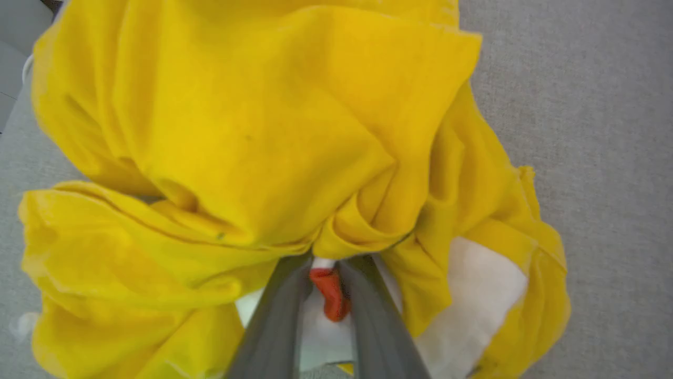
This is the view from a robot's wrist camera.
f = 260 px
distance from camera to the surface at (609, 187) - 0.130 meters
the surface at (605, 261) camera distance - 0.120 meters
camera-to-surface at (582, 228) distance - 0.124 meters
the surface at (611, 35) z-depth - 0.160 meters
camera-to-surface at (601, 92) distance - 0.146 meters
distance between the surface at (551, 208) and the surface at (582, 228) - 0.018 meters
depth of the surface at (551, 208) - 0.127 meters
